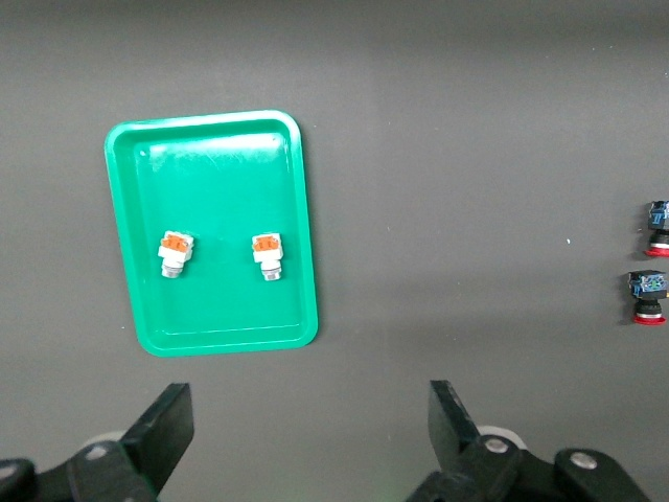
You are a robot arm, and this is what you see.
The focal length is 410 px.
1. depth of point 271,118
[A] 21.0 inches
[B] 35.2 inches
[A]
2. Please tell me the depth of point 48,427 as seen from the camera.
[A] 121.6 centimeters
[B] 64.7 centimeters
[B]
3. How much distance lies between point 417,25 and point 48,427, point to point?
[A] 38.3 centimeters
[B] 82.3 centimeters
[B]
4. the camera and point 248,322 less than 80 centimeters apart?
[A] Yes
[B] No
[A]
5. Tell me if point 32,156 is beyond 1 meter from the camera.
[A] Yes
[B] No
[B]
